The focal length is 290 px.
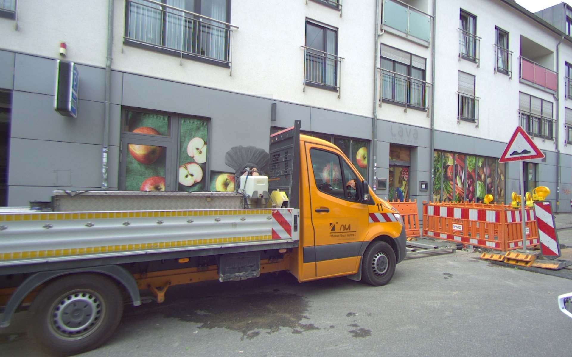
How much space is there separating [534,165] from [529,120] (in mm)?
2436

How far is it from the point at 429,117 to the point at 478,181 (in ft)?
14.8

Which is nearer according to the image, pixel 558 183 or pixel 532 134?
pixel 532 134

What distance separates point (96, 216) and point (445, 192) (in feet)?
44.8

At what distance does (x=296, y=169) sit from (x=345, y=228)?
1163 mm

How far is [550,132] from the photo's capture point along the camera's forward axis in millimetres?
17609

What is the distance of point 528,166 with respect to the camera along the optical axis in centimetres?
1700

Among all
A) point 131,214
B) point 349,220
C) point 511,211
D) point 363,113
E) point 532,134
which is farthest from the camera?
point 532,134

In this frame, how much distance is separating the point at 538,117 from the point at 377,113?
1257 centimetres

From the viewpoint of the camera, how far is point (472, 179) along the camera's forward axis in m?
14.1

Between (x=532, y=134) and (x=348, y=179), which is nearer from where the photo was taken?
(x=348, y=179)

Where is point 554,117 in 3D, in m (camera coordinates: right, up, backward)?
(16.24, 3.67, -17.87)

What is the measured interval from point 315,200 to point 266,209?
0.78 metres

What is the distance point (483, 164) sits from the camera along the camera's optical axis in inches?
571

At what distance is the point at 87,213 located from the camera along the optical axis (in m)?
2.70

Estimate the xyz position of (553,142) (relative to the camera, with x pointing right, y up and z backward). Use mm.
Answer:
(16060, 2251, -17734)

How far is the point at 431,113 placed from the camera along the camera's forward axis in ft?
40.8

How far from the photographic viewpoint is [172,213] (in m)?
3.07

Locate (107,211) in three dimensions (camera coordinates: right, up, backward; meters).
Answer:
(-1.72, -0.29, -2.78)

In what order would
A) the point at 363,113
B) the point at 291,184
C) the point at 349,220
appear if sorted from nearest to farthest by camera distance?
the point at 291,184, the point at 349,220, the point at 363,113

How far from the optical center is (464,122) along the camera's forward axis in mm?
13650

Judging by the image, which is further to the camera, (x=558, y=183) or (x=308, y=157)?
(x=558, y=183)

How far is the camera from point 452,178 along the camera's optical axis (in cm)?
1338
